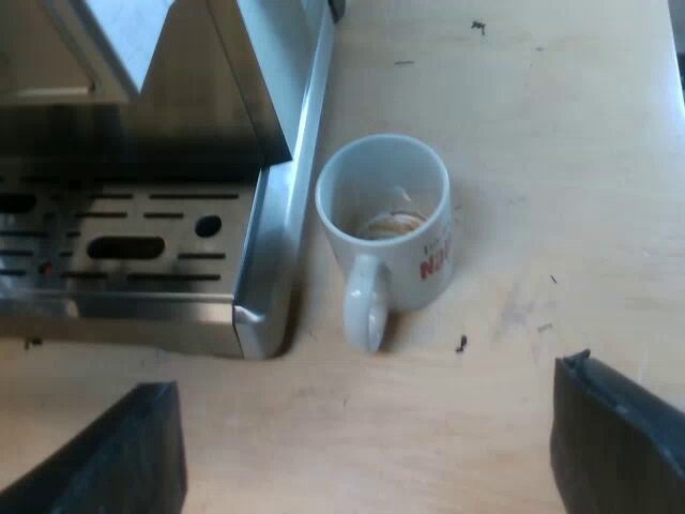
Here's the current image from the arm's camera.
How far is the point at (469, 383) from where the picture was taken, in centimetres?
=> Somewhere near 42.8 cm.
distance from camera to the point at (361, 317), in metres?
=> That's 0.385 m.
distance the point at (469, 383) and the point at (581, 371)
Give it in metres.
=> That's roughly 0.334 m.
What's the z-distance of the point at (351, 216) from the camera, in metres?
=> I'd say 0.453 m.
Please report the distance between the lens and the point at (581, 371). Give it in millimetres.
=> 102 mm or so.
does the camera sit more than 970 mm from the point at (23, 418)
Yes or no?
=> no
